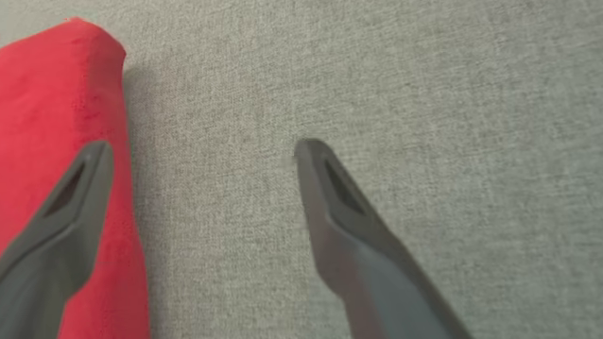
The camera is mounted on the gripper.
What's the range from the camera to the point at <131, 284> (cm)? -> 15.8 centimetres.
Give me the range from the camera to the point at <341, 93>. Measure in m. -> 0.170 metres.
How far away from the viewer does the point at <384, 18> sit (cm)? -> 17.4 centimetres.
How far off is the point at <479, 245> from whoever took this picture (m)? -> 0.142 metres.
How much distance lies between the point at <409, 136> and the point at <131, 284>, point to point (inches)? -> 4.1 inches.
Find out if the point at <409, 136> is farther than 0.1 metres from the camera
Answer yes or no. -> Yes.
